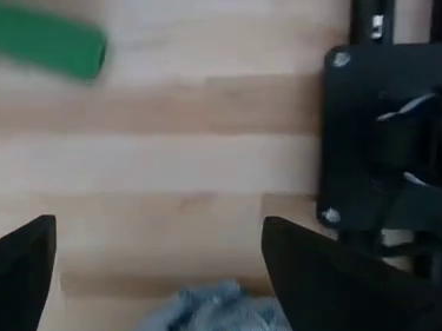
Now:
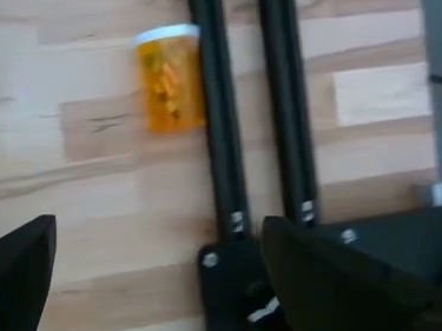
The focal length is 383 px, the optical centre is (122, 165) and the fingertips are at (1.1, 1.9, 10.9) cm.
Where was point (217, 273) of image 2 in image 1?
[345, 74]
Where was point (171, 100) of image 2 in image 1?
out of view
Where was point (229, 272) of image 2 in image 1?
[363, 71]
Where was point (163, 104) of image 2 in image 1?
out of view
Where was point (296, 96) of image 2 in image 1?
out of view
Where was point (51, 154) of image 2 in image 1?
out of view
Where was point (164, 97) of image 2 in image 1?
out of view
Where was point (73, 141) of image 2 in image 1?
out of view
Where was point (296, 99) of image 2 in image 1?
out of view
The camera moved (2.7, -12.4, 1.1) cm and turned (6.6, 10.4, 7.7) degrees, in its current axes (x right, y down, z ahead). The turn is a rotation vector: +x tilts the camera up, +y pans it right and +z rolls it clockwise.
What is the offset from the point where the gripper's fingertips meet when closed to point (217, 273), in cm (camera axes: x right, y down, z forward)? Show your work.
In image 1: (345, 74)
Lens distortion: small
Without the rotation = (345, 74) rotated by (-6.6, -10.4, -7.7) degrees = (247, 103)
Disparity in y = 103 − 273 = -170 px
Pixels from centre = 103 − 165 = -62 px
Depth = (focal length × move down − pixels from centre × move ahead) ÷ disparity = (383 × (-12.4) − (-62) × 1.1) ÷ (-170) = (-4749.2 − (-68.2)) ÷ (-170) = -4681 ÷ (-170) = 27.5 cm
Right of the camera = (x − centre x) × depth ÷ focal length = (217 − 122) × 27.5 ÷ 383 = 6.8 cm
Down from the camera = (y − centre y) × depth ÷ focal length = (273 − 165) × 27.5 ÷ 383 = 7.8 cm
From the fingertips = (right, down, depth) − fingertips = (6.8, 7.8, 27.5) − (1.1, 1.9, 10.9) = (5.7, 5.9, 16.6) cm
Between the fingers? no
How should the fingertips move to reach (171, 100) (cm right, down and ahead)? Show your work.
In image 1: out of view, so can't triangulate
Depth ≈ 28.4 cm
Right of the camera = (x − centre x) × depth ÷ focal length = (171 − 122) × 28.4 ÷ 383 = 3.6 cm
Down from the camera = (y − centre y) × depth ÷ focal length = (100 − 165) × 28.4 ÷ 383 = -4.8 cm
From the fingertips = (right, down, depth) − fingertips = (3.6, -4.8, 28.4) − (1.1, 1.9, 10.9) = (2.5, -6.7, 17.5) cm
Between the fingers? no
